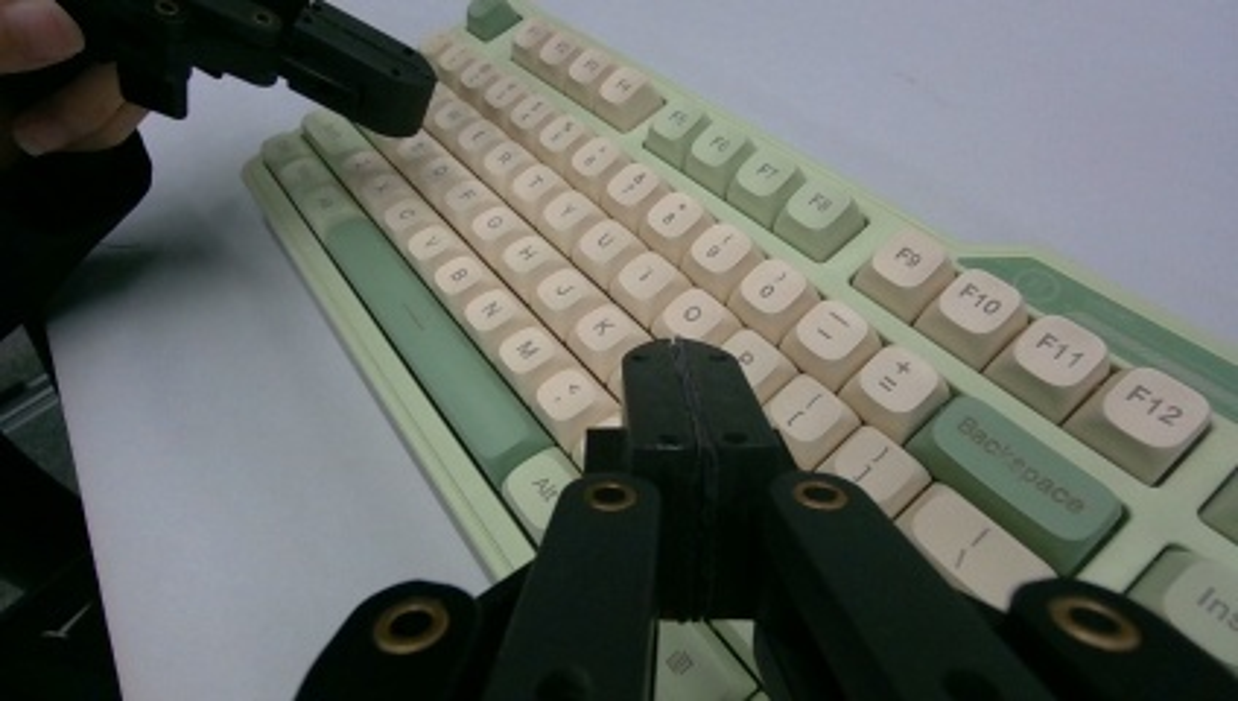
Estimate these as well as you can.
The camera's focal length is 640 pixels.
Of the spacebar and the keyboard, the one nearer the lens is the spacebar.
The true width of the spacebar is 1.8 cm.
